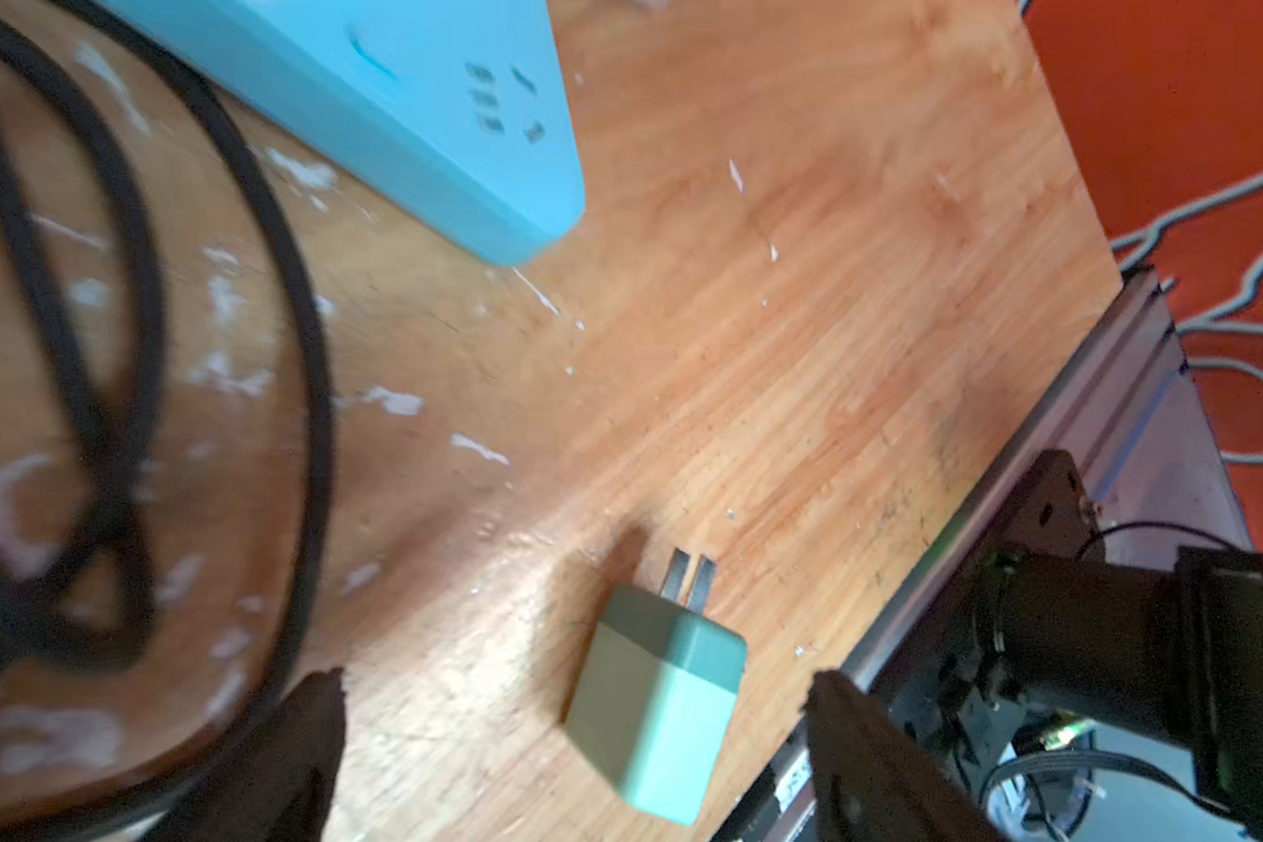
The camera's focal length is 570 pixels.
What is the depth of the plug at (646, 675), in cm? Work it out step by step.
Actual size ~ 4.3 cm
Edges: (587, 656), (735, 704)
Apparent size = sqrt((735 - 587)**2 + (704 - 656)**2) = 156 px
Distance from the camera = focal length * actual size / apparent size = 570 * 4.3 / 156 = 15.7 cm
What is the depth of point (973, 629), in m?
0.257
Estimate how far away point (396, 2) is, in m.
0.135
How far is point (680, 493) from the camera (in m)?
0.204
